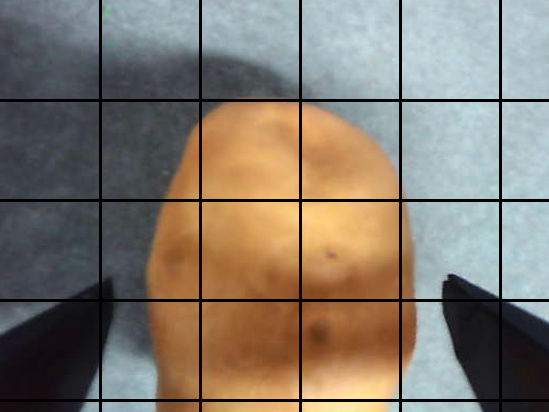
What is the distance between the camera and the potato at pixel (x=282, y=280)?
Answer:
It's about 9.3 cm away.
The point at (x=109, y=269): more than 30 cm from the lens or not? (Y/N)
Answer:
N
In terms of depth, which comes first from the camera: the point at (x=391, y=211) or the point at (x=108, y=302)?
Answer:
It's the point at (x=391, y=211).
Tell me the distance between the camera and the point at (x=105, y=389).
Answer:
I'd say 15.4 cm.
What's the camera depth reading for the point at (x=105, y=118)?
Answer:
The depth is 13.2 cm.
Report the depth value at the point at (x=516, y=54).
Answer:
Close to 14.3 cm.
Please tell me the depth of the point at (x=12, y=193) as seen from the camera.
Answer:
Roughly 13.5 cm.
